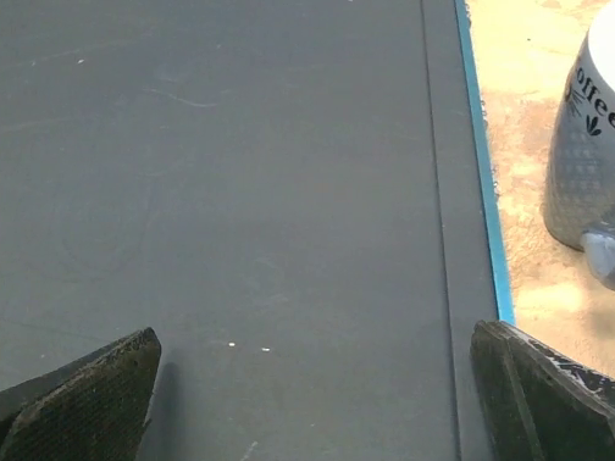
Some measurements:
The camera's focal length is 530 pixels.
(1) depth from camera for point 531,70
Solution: Approx. 10.9 inches.
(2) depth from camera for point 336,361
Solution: Approx. 6.1 inches.
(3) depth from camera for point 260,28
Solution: Approx. 9.6 inches.
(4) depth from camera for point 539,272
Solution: Approx. 8.3 inches.
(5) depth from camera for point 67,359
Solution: Approx. 6.4 inches.
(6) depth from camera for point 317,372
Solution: Approx. 6.0 inches.
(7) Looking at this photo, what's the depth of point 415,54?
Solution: Approx. 8.9 inches.
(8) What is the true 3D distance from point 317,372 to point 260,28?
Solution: Approx. 6.4 inches.
